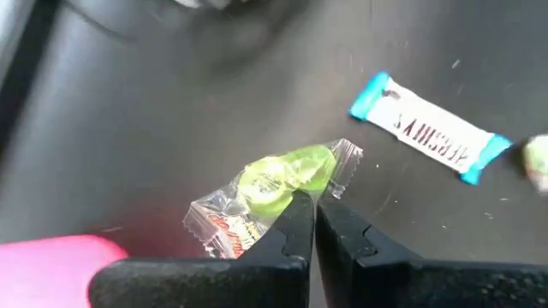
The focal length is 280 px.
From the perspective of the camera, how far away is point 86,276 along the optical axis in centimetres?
17.2

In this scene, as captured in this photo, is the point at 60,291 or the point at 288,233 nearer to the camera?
the point at 288,233

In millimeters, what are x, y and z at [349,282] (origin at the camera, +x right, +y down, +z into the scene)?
(16, 27, 58)

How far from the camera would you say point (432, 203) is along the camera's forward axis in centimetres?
18.3

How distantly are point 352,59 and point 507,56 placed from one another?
0.099 meters

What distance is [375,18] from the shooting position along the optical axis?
7.71 inches

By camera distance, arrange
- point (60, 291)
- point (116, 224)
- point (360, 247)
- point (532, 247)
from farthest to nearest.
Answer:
1. point (116, 224)
2. point (532, 247)
3. point (60, 291)
4. point (360, 247)

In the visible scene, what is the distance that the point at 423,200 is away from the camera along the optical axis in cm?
18.4

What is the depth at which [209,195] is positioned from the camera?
209mm

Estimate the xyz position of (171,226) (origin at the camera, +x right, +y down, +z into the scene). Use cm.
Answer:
(-8.1, 5.4, 21.4)

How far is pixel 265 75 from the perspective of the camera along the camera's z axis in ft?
0.680

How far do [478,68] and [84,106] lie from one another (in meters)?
0.302

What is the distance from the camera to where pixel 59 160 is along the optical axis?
234 mm

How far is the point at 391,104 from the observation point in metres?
0.188

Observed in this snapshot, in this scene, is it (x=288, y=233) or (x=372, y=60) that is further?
(x=372, y=60)

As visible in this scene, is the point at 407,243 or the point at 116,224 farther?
the point at 116,224

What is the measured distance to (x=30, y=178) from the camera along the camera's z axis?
0.780ft

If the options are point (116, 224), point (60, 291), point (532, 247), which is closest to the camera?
point (60, 291)

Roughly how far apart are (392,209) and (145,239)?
18.7 centimetres

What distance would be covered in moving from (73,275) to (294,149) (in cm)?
16.1

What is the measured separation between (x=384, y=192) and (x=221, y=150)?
0.121 m

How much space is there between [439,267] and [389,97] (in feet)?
0.570

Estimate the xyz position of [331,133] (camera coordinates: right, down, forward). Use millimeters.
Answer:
(39, -17, 197)
